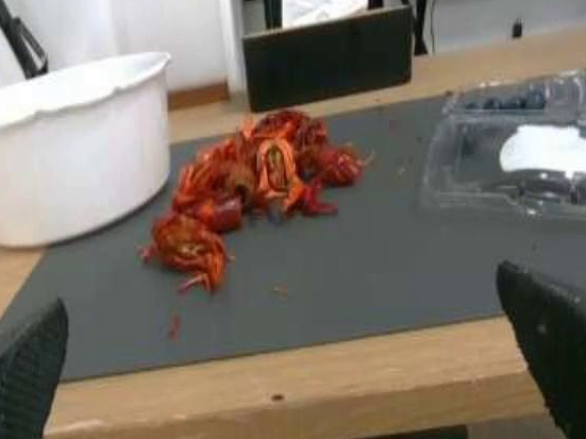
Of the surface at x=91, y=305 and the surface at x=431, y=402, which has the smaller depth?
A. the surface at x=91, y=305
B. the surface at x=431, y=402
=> B
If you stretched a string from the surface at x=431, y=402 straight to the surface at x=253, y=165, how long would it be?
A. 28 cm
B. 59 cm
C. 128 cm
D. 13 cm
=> A
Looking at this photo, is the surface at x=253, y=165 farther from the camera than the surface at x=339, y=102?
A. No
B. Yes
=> A
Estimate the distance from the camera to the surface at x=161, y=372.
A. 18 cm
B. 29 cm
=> B
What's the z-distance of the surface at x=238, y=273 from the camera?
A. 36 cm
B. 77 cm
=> A
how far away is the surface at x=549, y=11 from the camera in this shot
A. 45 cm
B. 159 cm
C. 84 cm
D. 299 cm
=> D
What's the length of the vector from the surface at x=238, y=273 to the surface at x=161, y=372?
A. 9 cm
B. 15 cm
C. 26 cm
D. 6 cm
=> A
